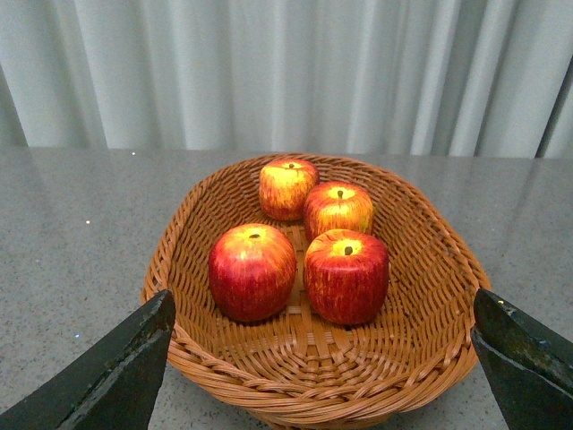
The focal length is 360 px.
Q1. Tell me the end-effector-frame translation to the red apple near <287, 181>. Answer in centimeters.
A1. 0.7 cm to the left / 8.4 cm down / 27.1 cm forward.

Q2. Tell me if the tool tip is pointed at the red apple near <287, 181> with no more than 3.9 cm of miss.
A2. Nope.

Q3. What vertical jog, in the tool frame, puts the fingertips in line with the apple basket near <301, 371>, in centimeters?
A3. 13.7 cm down.

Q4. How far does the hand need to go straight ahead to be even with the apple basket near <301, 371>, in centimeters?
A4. 7.8 cm.

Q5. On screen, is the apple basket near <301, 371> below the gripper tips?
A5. Yep.

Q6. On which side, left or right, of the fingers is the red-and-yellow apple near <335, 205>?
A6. Right.

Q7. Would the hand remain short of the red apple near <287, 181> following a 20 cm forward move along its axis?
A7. Yep.

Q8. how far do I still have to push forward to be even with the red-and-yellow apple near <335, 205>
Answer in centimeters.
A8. 20.9 cm.

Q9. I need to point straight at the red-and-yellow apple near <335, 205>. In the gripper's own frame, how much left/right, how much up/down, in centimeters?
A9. 3.6 cm to the right / 8.1 cm down.

